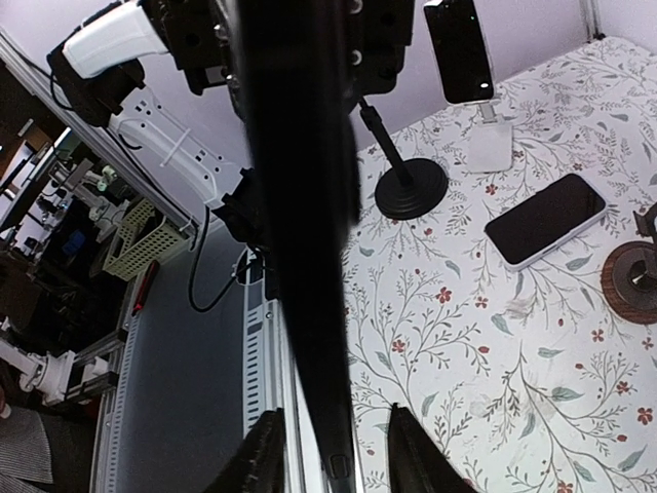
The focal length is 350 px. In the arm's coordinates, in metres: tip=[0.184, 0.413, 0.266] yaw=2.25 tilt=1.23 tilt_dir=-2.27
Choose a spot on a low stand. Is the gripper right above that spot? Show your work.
Low stand: at (412, 189)
Going straight down, the gripper lands at: (474, 464)
Error right in the image ≈ 0.003 m
Error up in the image ≈ 0.359 m
Image right, in the arm's axes = (cos(yaw), sin(yaw)) = (cos(2.25), sin(2.25)) = (-0.628, 0.778)
Image up, in the arm's axes = (-sin(yaw), cos(yaw)) = (-0.778, -0.628)
Move = error right × image right + error up × image up = 0.003 × (-0.628, 0.778) + 0.359 × (-0.778, -0.628) = (-0.281, -0.223) m
Goal = tip + move = (0.184, 0.413) + (-0.281, -0.223) = (-0.097, 0.190) m
Distance to move = √((-0.281)² + (-0.223)²) = 0.359 m
Lined up (within 0.02 m)? 0.359 ≥ 0.02, so no
